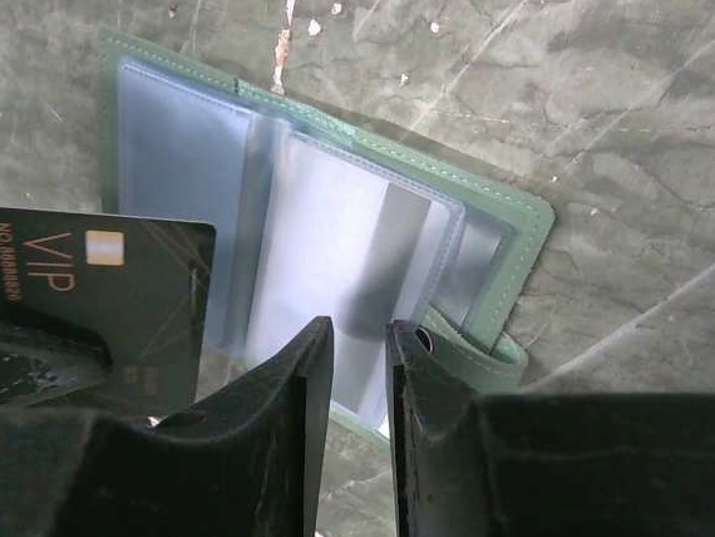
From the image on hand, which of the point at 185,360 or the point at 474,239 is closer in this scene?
the point at 474,239

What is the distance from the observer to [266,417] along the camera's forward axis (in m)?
0.076

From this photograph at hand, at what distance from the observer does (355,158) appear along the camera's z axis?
0.459 feet

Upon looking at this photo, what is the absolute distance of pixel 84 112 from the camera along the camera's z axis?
196mm

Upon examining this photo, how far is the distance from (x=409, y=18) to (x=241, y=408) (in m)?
0.103

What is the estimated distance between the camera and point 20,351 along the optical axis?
13.6cm

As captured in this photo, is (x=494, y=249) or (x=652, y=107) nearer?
(x=652, y=107)

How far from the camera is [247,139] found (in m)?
0.149

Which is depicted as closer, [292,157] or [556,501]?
[556,501]

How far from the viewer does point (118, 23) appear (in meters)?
0.172

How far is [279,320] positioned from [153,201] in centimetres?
6.2

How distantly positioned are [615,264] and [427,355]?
0.182 feet

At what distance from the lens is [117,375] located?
16.1cm

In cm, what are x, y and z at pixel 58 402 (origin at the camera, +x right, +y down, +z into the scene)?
(-9.6, 4.3, 16.1)

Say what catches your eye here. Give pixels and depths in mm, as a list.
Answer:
- card holder (344, 230): 148 mm
- black VIP card (99, 301): 142 mm

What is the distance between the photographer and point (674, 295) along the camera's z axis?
118 mm

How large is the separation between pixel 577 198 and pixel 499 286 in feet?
0.105

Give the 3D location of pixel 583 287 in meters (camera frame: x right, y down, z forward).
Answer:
(0.060, 0.005, 0.128)
